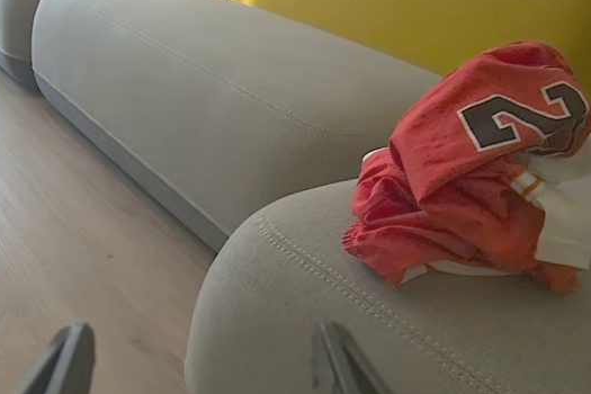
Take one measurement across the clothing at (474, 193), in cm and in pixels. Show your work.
Actual size ≈ 16.1 cm
Opposite edges: (470, 273), (481, 55)
Apparent size = √((481 - 470)² + (273 - 55)²) = 218 px
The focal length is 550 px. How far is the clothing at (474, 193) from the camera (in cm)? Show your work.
Distance = focal length × actual size / apparent size = 550 × 16.1 / 218 = 40.6 cm
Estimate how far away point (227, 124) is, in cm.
90.1
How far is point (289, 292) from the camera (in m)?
0.472
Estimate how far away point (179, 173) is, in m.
1.042
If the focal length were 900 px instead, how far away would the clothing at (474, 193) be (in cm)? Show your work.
Distance = focal length × actual size / apparent size = 900 × 16.1 / 218 = 66.5 cm
